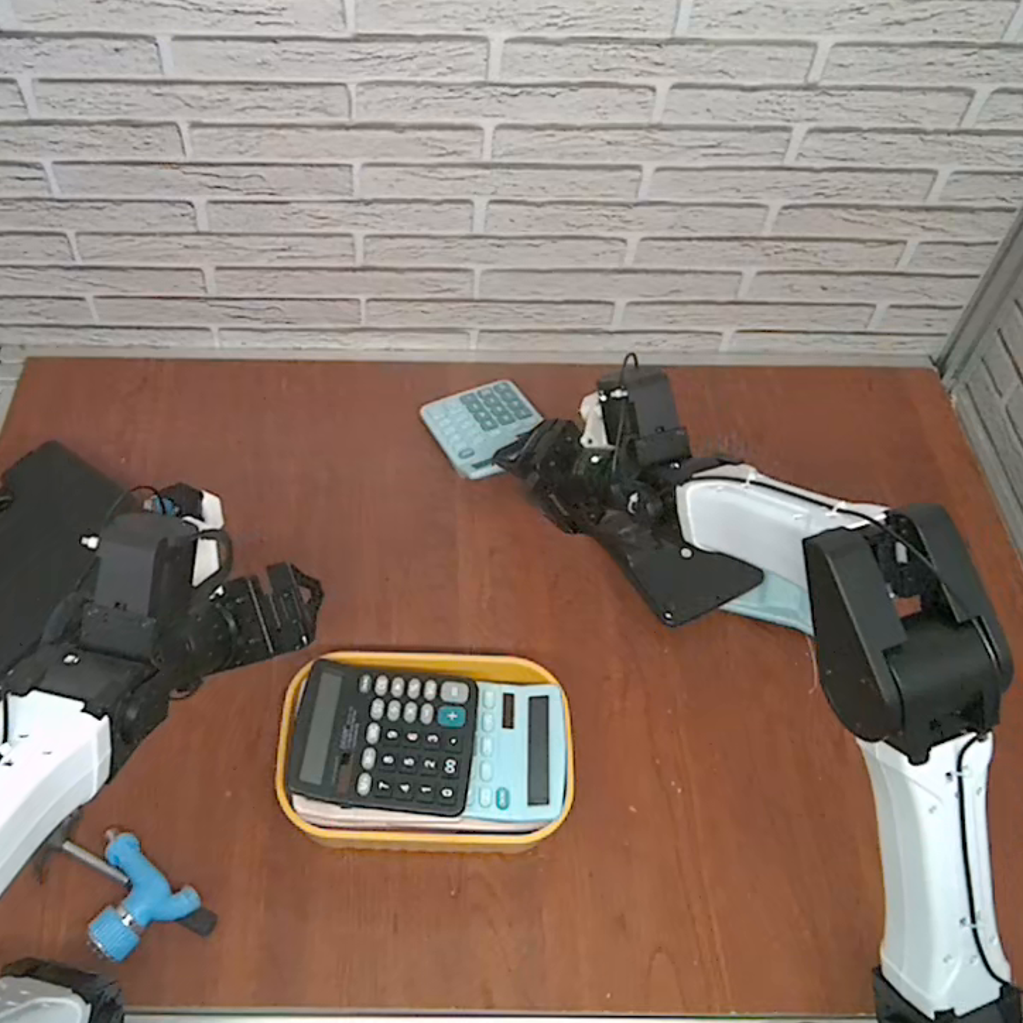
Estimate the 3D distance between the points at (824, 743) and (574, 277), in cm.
56.5
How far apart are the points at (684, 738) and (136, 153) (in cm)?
79.2
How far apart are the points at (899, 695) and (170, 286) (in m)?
0.900
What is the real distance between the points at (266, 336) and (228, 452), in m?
0.185
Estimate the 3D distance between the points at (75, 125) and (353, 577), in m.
0.537
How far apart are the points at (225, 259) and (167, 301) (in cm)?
9.9
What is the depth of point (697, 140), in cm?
104.8
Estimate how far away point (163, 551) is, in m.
0.661
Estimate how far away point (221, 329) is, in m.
1.246
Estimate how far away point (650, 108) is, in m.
1.020
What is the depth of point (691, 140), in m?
1.048
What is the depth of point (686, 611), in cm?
98.6
